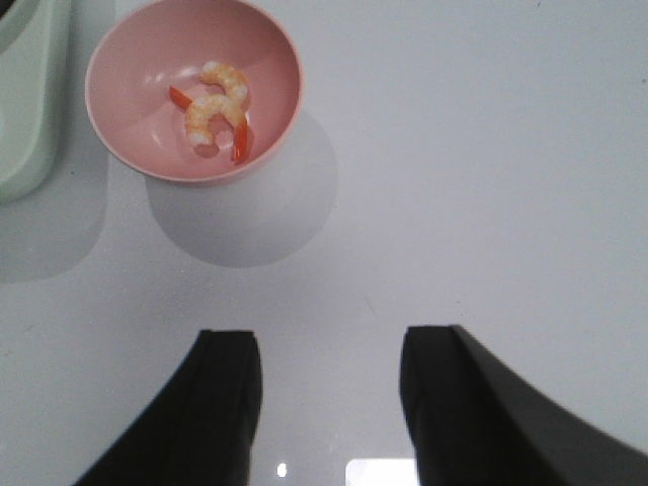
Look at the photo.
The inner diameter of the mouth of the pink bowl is 12.6 cm.
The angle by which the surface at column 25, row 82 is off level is 2 deg.
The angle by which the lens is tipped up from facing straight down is 14 deg.
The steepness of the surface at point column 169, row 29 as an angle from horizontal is 65 deg.
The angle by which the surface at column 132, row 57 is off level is 65 deg.
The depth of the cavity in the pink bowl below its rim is 5.2 cm.
